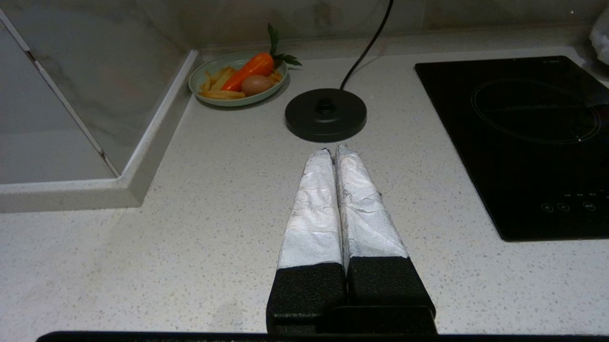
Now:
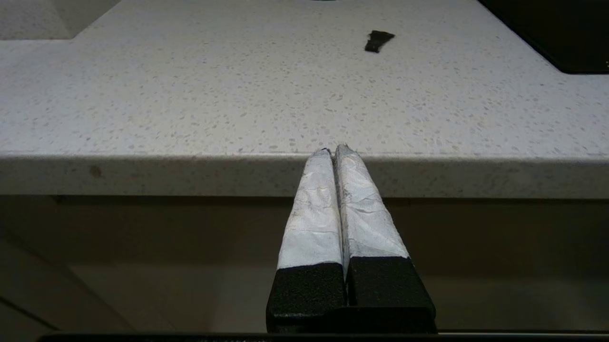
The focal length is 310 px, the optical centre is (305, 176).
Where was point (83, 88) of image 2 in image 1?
[162, 269]
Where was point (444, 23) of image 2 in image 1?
[419, 176]
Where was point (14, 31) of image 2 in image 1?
[101, 205]
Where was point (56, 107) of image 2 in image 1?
[149, 292]
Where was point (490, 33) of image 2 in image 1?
[454, 187]
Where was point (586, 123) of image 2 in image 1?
[509, 298]
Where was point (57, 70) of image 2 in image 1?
[139, 248]
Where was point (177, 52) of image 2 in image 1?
[220, 221]
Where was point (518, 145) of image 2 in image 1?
[460, 323]
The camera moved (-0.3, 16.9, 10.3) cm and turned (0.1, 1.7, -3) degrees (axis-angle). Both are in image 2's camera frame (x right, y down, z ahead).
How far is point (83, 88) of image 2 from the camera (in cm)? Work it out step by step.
In image 1: (162, 269)
Lens distortion: small
With the camera's turn undone = (162, 269) rotated by (-0.1, -1.7, 3) degrees = (146, 263)
Disparity in y = 263 - 88 = 175 px
Pixels from centre = 263 - 176 = 87 px
Depth = (focal length × move down - pixels from centre × move ahead) / disparity = (310 × 16.9 - 87 × 10.3) / 175 = (5239 - 896.1) / 175 = 4342.9 / 175 = 24.8 cm
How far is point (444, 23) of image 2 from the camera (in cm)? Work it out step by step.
In image 1: (419, 176)
Lens distortion: small
With the camera's turn undone = (419, 176) rotated by (-0.1, -1.7, 3) degrees = (409, 182)
Disparity in y = 182 - 23 = 159 px
Pixels from centre = 182 - 176 = 6 px
Depth = (focal length × move down - pixels from centre × move ahead) / disparity = (310 × 16.9 - 6 × 10.3) / 159 = (5239 - 61.8) / 159 = 5177.2 / 159 = 32.6 cm
